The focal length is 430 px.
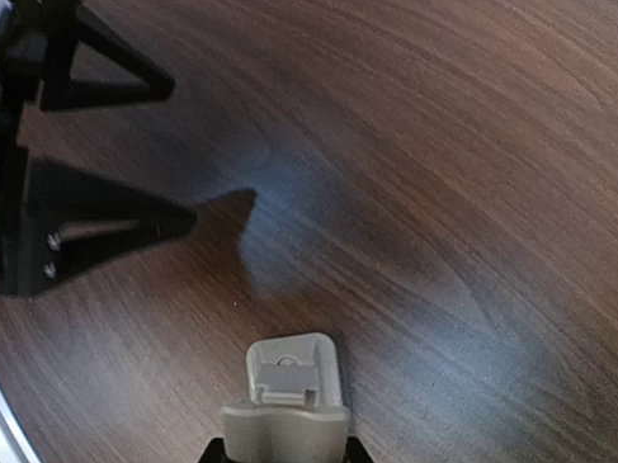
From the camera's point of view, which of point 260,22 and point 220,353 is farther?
point 260,22

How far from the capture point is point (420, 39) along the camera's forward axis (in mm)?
304

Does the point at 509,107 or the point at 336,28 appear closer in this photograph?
the point at 509,107

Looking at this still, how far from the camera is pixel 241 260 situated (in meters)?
0.264

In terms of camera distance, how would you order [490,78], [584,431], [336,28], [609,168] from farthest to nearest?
[336,28] → [490,78] → [609,168] → [584,431]

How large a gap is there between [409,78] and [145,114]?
0.679 feet

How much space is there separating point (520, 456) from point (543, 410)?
0.028 m

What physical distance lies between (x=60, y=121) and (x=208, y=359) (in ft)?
0.863

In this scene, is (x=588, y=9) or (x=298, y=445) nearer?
(x=298, y=445)

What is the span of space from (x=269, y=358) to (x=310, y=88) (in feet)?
0.627

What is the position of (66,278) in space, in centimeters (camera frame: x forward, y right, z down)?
(15.9, -10.0, 2.0)

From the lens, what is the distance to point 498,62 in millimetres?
286

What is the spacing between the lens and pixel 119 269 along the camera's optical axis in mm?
276

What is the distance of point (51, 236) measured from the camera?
0.436ft

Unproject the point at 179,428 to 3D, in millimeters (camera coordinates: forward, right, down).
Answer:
(232, -76, 119)

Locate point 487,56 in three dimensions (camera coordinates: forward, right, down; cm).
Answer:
(29.0, 13.7, -13.1)

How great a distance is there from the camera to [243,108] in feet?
1.004

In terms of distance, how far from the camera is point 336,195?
269 mm

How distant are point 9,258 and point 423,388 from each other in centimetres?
20.9

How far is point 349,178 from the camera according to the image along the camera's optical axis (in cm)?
27.2

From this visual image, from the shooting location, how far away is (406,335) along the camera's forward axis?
233 mm

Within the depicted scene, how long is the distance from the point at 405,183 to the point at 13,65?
22.3cm

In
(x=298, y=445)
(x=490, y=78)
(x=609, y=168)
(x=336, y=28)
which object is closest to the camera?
(x=298, y=445)
